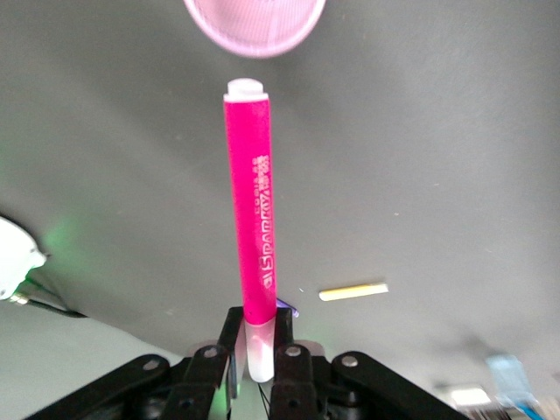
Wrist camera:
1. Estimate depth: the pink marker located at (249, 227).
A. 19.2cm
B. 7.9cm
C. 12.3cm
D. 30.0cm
C
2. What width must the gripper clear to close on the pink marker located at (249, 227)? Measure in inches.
0.6in.
